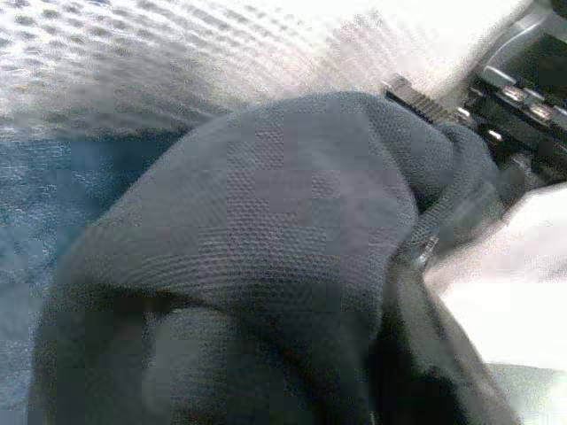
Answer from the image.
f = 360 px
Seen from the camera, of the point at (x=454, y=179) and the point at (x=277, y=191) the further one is the point at (x=454, y=179).
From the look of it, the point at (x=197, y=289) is 5.8 cm from the camera.
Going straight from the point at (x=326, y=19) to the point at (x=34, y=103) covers 12.5 cm.
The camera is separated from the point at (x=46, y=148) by 15.0 cm.
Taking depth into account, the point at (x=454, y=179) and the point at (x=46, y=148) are 15.7 cm apart.
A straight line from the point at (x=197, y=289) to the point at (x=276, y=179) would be 2.4 cm long.
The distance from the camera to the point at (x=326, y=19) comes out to 16.2 cm.
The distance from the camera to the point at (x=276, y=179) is 6.6 cm.
